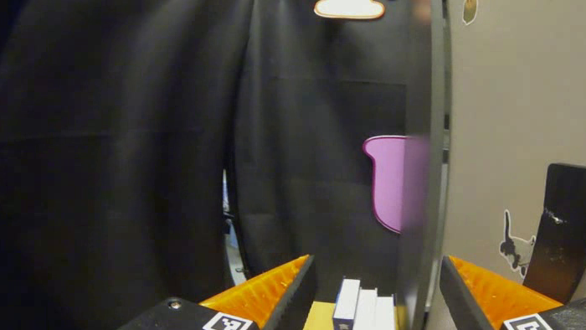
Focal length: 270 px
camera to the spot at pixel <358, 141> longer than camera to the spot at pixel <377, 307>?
yes
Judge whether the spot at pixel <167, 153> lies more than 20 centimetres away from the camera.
yes
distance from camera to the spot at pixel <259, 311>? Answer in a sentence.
The spot at pixel <259, 311> sits about 9.5 centimetres away.
